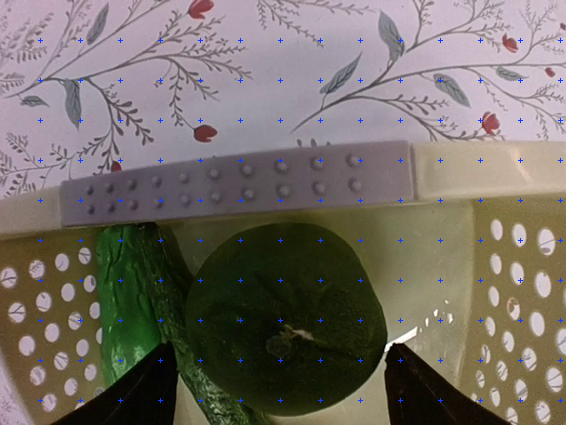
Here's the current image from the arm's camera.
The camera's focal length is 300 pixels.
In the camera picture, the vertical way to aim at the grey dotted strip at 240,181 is up.
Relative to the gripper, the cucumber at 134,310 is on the left.
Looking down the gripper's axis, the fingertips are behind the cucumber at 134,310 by 3.1 centimetres.
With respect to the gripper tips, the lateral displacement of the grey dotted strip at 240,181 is 0.8 centimetres left.
